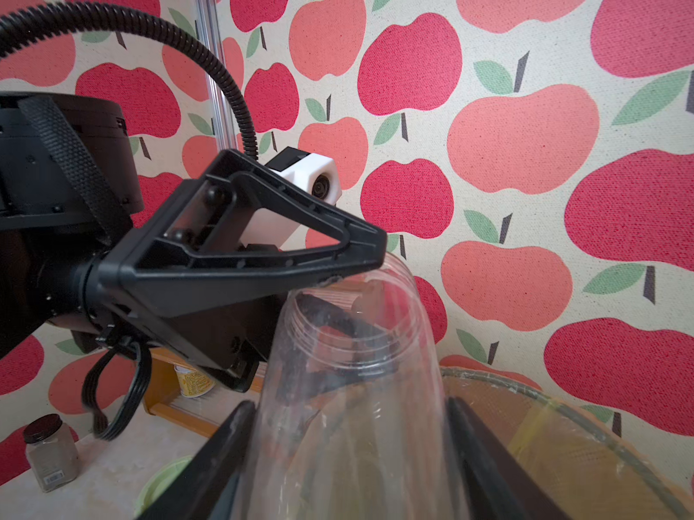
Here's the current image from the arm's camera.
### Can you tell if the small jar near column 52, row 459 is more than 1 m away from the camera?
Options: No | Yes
No

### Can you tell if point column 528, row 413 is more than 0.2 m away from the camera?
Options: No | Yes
Yes

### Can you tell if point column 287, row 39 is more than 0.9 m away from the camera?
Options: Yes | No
No

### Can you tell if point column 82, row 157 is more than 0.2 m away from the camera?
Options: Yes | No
No

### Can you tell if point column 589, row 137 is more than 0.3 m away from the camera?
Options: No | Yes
Yes

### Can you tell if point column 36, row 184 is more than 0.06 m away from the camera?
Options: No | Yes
Yes

